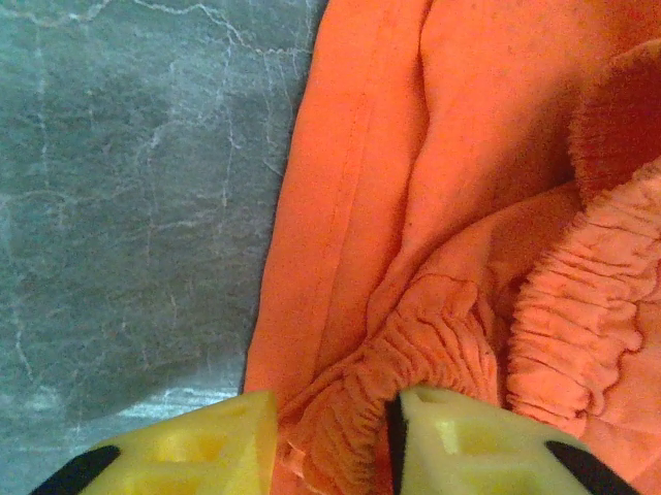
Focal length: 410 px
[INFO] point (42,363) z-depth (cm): 8.6
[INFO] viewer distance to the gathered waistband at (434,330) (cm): 9.5
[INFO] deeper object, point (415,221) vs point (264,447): point (415,221)
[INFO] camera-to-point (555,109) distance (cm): 11.3
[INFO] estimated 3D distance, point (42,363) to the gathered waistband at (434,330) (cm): 8.6
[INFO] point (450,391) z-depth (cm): 9.0
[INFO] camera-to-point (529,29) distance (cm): 10.8
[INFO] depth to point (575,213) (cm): 10.7
